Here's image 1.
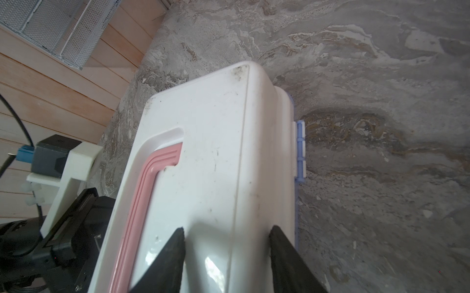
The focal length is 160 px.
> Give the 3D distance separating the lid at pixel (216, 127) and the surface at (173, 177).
About 4.5 cm.
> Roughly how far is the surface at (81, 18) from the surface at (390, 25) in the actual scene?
About 64.6 cm.
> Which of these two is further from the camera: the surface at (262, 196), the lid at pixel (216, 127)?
The lid at pixel (216, 127).
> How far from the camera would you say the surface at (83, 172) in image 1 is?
About 16.4 cm.
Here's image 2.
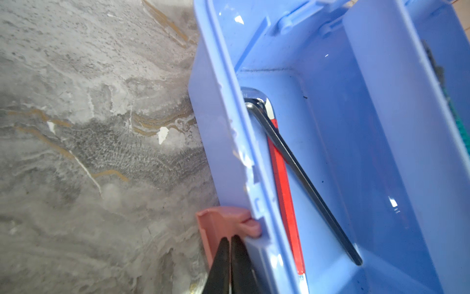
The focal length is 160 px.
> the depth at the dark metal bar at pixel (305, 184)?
About 15.9 cm.
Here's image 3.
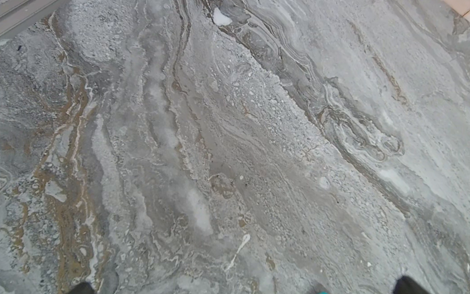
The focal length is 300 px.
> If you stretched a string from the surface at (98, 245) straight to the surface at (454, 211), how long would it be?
About 32.7 cm.
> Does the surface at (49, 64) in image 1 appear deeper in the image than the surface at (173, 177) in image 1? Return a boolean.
True
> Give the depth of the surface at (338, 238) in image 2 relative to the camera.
About 16.5 cm.
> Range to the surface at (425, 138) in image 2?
About 8.7 cm.
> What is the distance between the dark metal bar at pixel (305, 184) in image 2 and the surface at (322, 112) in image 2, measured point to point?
About 7.6 cm.
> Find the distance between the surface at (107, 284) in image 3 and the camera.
About 20.0 cm.
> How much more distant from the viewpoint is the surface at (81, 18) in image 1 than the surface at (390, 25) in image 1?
About 24.4 cm.
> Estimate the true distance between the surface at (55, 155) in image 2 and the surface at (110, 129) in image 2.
About 3.1 cm.
